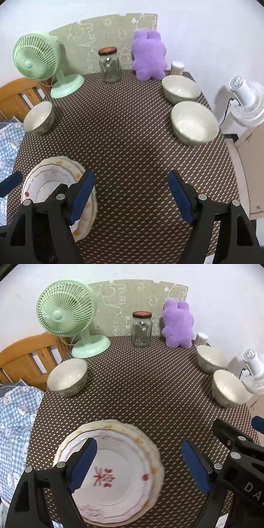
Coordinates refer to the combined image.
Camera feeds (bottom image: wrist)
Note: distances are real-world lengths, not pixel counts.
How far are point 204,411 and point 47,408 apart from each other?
456 millimetres

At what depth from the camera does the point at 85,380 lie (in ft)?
1.02

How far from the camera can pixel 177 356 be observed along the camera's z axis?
0.45 meters

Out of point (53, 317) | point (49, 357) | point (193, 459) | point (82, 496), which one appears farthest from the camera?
point (49, 357)

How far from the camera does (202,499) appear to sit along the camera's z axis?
163 mm

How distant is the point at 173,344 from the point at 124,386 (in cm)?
28.8

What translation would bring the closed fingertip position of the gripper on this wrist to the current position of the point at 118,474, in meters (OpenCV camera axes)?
(-0.032, 0.097, 0.065)

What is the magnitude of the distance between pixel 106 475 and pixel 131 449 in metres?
0.07

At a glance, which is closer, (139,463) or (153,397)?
(139,463)

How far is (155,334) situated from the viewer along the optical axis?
0.55 meters

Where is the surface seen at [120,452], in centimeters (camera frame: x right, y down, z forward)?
(-2.2, 10.4, 21.2)

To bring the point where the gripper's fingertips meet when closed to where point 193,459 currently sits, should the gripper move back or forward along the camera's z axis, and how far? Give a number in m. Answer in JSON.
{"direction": "back", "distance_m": 0.047}

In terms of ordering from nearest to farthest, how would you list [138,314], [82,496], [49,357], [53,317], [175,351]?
[82,496]
[53,317]
[138,314]
[175,351]
[49,357]

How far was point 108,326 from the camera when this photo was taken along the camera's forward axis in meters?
0.51

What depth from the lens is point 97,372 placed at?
15.62 inches

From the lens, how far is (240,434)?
0.07 m

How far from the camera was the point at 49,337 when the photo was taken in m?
0.48

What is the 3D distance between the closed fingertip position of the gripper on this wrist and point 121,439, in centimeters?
9.5

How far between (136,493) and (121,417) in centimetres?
17.7

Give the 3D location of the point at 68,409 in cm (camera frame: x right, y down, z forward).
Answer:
(-17.4, 3.3, 31.2)

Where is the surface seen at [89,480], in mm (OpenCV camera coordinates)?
(-82, 156, 185)

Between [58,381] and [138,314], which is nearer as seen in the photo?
[58,381]

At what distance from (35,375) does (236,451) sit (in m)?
0.99

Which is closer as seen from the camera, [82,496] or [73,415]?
[82,496]

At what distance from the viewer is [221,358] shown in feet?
1.17

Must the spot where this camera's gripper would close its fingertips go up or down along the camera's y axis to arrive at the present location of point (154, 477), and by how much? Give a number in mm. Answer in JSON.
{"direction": "down", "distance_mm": 90}

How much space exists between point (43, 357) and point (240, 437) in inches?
32.88
